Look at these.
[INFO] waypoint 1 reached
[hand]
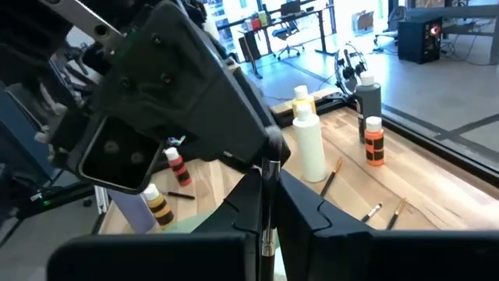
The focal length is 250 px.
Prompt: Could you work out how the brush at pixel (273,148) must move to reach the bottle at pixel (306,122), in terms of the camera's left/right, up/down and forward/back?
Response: Right by 9.8 cm; up by 3.3 cm; forward by 37.6 cm.

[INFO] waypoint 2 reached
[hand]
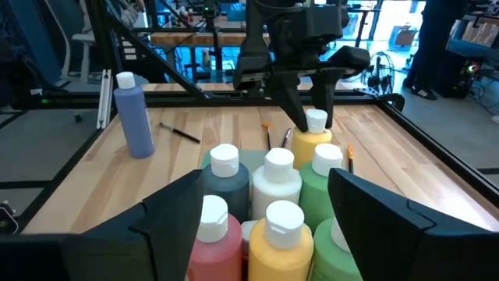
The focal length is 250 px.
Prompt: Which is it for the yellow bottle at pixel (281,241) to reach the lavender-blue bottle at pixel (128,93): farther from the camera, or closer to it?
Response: Farther.

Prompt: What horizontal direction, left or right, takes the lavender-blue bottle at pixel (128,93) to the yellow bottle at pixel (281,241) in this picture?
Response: Right.

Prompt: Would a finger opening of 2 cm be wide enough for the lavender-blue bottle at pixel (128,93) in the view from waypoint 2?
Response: No.

